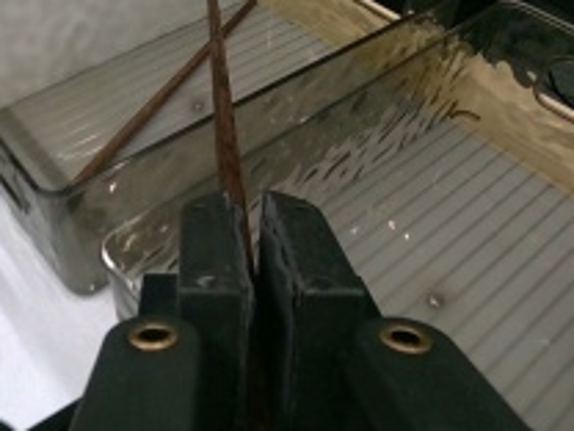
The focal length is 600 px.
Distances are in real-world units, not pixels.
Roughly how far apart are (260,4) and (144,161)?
0.250 metres

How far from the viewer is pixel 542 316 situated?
0.983 ft

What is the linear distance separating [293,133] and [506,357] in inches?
5.34

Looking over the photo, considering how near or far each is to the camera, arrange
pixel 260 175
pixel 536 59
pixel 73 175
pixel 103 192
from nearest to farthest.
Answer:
pixel 103 192
pixel 260 175
pixel 73 175
pixel 536 59

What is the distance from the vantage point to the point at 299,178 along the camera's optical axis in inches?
11.38

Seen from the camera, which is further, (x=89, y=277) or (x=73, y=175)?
(x=73, y=175)

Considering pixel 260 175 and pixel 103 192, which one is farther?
pixel 260 175

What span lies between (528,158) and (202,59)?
0.204 metres

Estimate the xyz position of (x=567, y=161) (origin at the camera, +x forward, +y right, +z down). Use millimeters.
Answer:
(352, 148, -30)

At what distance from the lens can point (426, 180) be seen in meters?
0.347

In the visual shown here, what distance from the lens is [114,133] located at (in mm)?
343

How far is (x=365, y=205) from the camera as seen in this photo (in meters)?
0.330

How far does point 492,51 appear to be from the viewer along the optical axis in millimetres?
350

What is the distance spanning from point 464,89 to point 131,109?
0.198m

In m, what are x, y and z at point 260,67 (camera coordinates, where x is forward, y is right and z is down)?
(0.395, -0.018, -0.097)

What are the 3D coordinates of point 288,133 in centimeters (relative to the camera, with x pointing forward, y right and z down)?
(25.4, 0.0, -3.4)

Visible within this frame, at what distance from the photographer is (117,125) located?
34.7 cm

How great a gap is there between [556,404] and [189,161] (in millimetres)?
183

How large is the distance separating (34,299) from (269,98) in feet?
0.475

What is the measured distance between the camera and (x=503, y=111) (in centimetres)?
36.5

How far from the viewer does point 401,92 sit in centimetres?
31.0

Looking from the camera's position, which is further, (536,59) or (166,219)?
(536,59)

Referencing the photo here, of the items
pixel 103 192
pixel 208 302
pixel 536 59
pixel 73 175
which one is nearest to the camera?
pixel 208 302
